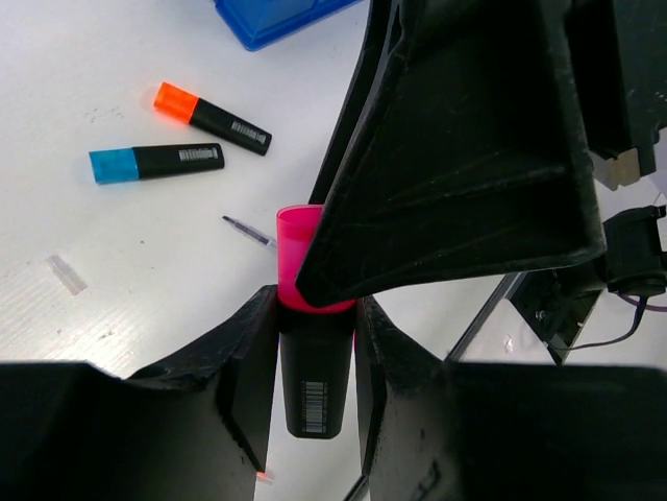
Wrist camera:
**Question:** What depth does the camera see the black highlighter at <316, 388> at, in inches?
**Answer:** That's 6.2 in.

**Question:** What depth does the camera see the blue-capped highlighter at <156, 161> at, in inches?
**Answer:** That's 13.3 in.

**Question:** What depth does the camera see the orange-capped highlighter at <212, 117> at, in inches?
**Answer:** That's 14.4 in.

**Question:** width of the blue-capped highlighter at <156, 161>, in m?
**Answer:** roughly 0.026 m

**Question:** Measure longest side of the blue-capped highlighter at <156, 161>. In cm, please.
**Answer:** around 10.3 cm

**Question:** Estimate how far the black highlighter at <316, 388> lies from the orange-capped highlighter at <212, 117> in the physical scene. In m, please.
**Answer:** Around 0.291 m, point to point.

